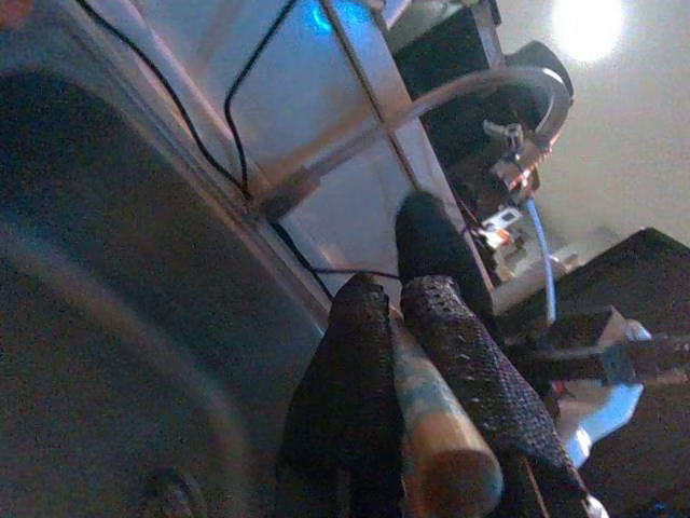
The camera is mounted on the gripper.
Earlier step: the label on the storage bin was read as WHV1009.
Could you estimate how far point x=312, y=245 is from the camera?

about 24 inches

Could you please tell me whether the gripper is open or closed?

Closed around an object

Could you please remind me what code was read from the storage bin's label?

WHV1009

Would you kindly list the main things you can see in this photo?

Gripper fingers, wooden stick, sink, faucet, black cables, bright light

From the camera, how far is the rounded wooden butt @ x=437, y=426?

about 2 inches

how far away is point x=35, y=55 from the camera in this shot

about 11 inches

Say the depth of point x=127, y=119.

about 14 inches

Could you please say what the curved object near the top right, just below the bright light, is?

It is a metal faucet with a curved spout.

